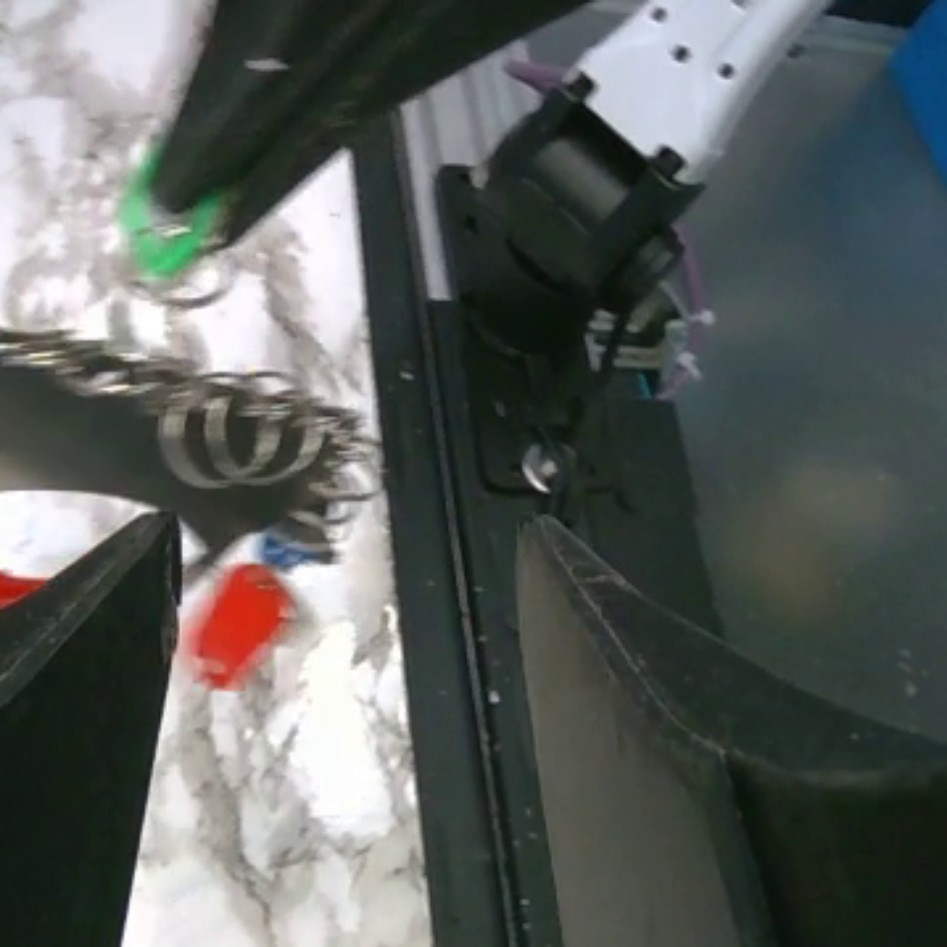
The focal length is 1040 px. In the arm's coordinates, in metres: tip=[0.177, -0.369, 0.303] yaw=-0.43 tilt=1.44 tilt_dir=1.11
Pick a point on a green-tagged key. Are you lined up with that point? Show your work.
Green-tagged key: at (167, 241)
Where the gripper would land if lowered vertically: (188, 857)
Gap right in the picture ≈ -0.030 m
Gap up in the picture ≈ 0.042 m
Picture right, in the arm's axes = (cos(yaw), sin(yaw)) = (cos(-0.43), sin(-0.43)) = (0.909, -0.417)
Picture up, in the arm's axes = (-sin(yaw), cos(yaw)) = (0.417, 0.909)
Move = gap right · picture right + gap up · picture up = -0.030 · (0.909, -0.417) + 0.042 · (0.417, 0.909) = (-0.010, 0.051) m
Goal = tip + move = (0.177, -0.369) + (-0.010, 0.051) = (0.167, -0.318) m
Distance to move = √((-0.010)² + 0.051²) = 0.052 m
Lined up (within 0.02 m)? 0.052 ≥ 0.02, so no
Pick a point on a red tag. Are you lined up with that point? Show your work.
Red tag: at (238, 626)
Where the gripper would land if lowered vertically: (188, 857)
Gap right in the picture ≈ 0.000 m
Gap up in the picture ≈ 0.039 m
Picture right, in the arm's axes = (cos(yaw), sin(yaw)) = (cos(-0.43), sin(-0.43)) = (0.909, -0.417)
Picture up, in the arm's axes = (-sin(yaw), cos(yaw)) = (0.417, 0.909)
Move = gap right · picture right + gap up · picture up = 0.000 · (0.909, -0.417) + 0.039 · (0.417, 0.909) = (0.016, 0.035) m
Goal = tip + move = (0.177, -0.369) + (0.016, 0.035) = (0.193, -0.334) m
Distance to move = √(0.016² + 0.035²) = 0.038 m
Lined up (within 0.02 m)? 0.038 ≥ 0.02, so no
